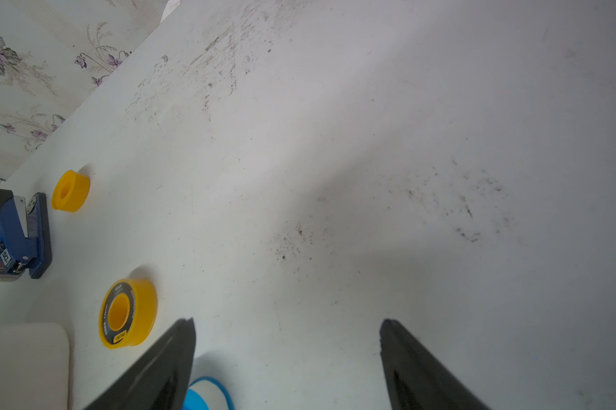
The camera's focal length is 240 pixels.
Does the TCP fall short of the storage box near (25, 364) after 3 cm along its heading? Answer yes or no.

yes

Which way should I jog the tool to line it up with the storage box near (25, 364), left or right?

Should be left.

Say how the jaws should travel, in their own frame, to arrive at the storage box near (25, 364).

It's 23.5 cm to the left, 13.5 cm down and 6.5 cm forward.

